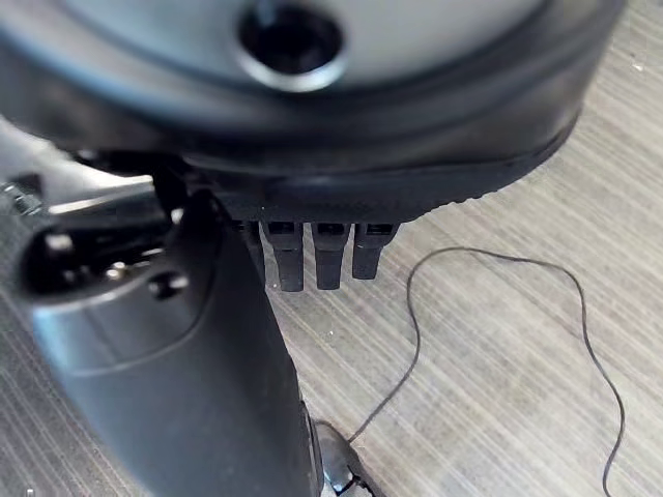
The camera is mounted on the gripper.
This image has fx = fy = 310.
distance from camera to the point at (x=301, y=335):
24.6 inches
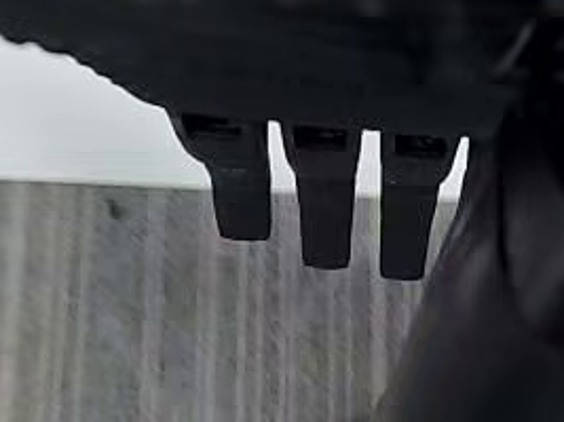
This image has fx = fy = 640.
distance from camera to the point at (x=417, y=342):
2.6 inches
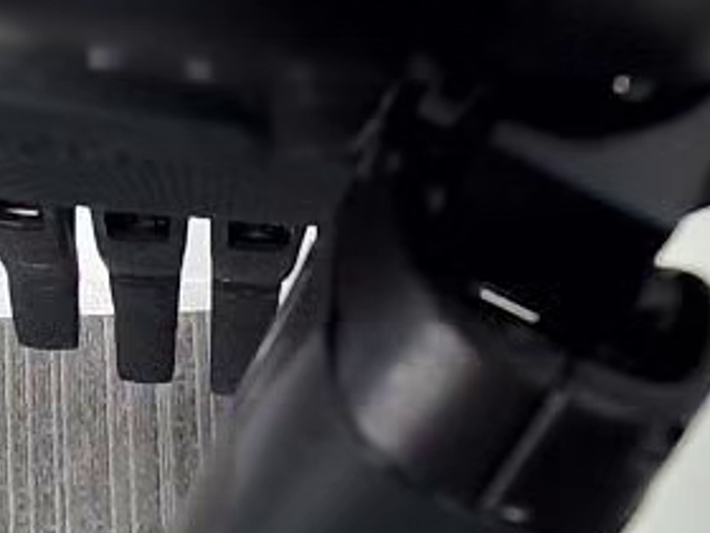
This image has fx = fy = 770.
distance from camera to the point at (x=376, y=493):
2.0 inches
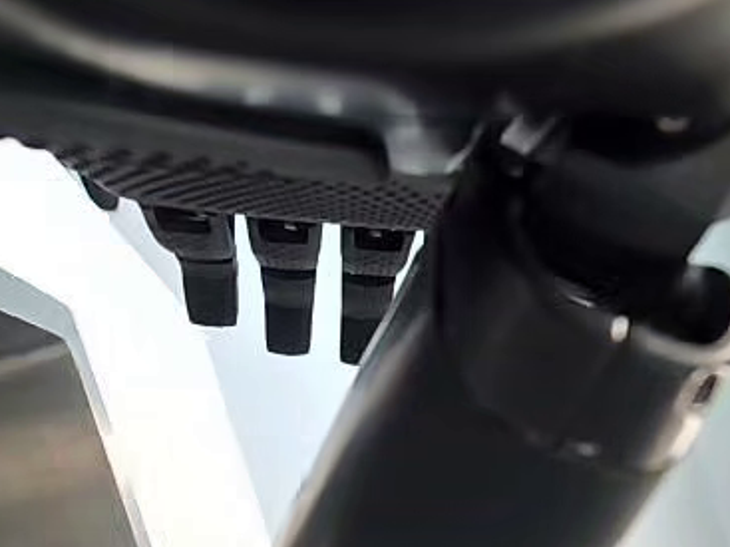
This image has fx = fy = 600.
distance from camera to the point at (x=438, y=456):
2.4 inches
